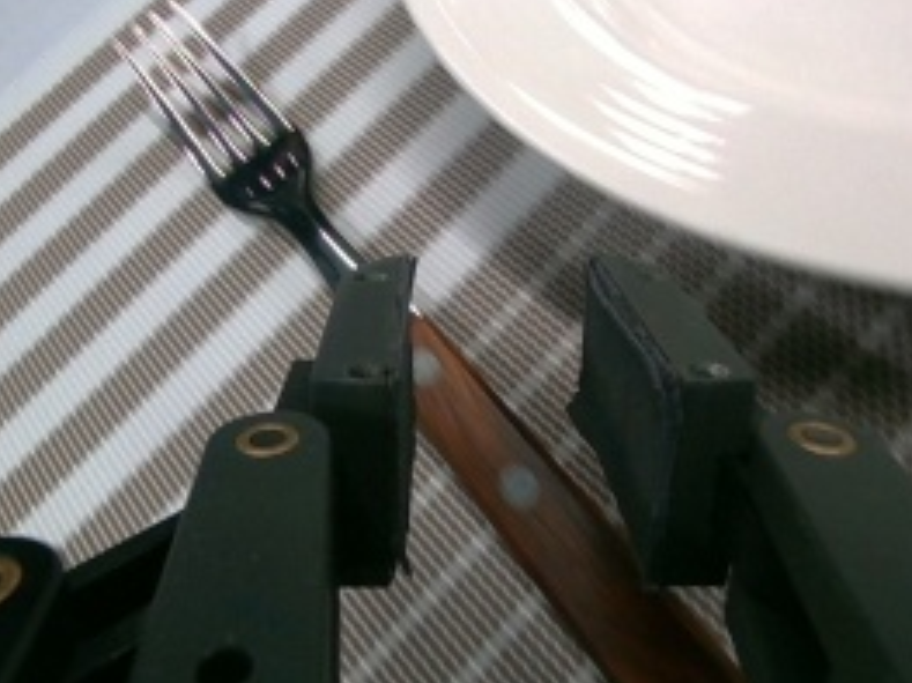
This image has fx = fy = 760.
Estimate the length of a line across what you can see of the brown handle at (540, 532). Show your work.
True span ≈ 1.2 cm
Endpoints: (514, 556), (584, 494)
Span in pixels = sqrt((584 - 514)^2 + (556 - 494)^2) = 94 px
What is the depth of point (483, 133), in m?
0.164
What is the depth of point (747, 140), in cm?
11.5
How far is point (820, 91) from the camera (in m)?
0.138
